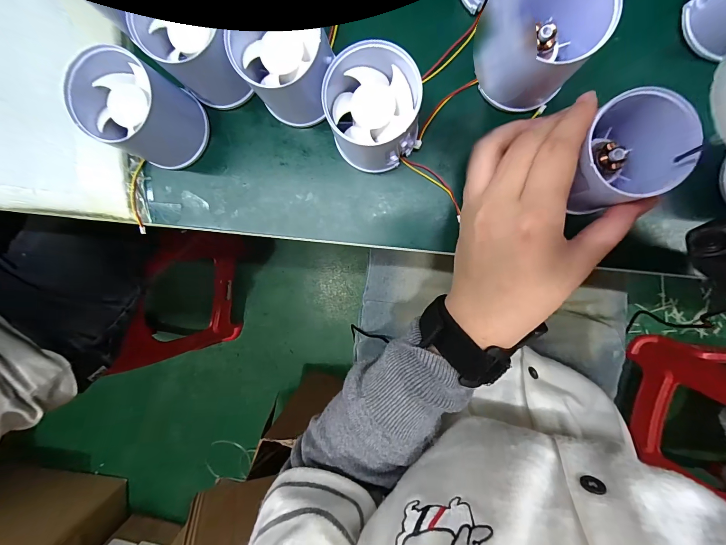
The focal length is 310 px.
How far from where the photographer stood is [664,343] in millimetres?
860

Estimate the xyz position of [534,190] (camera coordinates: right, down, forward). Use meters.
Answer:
(0.082, -0.039, 0.149)

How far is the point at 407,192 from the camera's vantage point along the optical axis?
21.2 centimetres

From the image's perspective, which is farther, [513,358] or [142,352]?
[142,352]

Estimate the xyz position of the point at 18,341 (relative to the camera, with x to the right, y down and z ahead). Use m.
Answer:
(-0.435, 0.087, 0.394)

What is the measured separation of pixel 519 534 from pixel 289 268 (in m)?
0.872

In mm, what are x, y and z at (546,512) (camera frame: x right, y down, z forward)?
(104, 136, 177)

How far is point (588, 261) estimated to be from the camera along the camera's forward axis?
0.542 feet

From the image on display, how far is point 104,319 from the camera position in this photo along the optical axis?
475 mm

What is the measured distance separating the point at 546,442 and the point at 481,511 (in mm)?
83

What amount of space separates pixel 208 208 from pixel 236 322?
2.672 ft

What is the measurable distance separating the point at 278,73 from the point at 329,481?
26.2 cm

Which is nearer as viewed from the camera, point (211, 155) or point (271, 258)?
point (211, 155)

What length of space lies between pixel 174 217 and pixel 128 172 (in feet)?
0.141

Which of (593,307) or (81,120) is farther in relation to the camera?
(593,307)

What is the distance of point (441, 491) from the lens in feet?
0.618

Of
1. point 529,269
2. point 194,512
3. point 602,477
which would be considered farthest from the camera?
point 194,512

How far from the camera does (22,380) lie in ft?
1.327

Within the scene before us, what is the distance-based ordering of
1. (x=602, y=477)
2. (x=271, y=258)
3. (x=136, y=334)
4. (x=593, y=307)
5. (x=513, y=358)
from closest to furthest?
(x=602, y=477), (x=513, y=358), (x=593, y=307), (x=136, y=334), (x=271, y=258)

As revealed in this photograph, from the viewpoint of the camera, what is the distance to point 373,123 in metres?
0.174

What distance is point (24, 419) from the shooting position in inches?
17.25

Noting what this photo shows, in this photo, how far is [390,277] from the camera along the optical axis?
0.409m

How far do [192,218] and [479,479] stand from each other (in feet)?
0.830
